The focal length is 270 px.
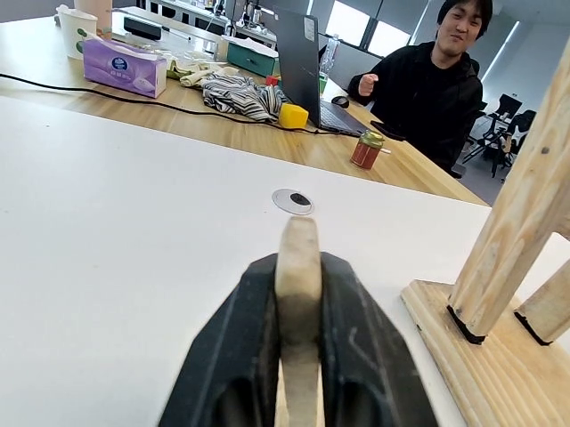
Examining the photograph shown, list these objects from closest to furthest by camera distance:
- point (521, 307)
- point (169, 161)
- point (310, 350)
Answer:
point (310, 350) → point (521, 307) → point (169, 161)

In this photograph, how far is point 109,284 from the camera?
0.639 feet

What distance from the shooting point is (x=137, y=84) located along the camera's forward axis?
20.01 inches

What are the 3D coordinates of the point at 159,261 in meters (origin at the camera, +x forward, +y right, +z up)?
(0.222, -0.110, -0.023)

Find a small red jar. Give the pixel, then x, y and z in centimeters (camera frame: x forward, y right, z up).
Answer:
(365, 152), at (56.3, 15.1, 17.0)

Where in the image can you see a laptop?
[298, 54]

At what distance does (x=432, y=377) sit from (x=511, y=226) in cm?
13.2

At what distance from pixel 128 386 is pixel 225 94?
602 mm

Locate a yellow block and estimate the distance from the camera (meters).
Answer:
(293, 115), 0.617 meters

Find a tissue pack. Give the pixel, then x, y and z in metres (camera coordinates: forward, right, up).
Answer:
(125,67), at (0.493, -0.308, 0.306)

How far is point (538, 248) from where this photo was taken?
0.569ft

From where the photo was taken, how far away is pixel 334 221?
357mm

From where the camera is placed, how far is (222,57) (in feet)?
3.404

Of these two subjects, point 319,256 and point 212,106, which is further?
point 212,106

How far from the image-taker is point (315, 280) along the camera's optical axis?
0.071 m

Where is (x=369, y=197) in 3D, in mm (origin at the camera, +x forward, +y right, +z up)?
(445, 126, 60)

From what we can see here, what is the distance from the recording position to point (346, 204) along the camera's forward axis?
40.4cm

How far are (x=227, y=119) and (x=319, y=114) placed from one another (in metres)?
0.256

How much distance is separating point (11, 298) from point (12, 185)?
0.421 feet

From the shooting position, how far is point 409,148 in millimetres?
882
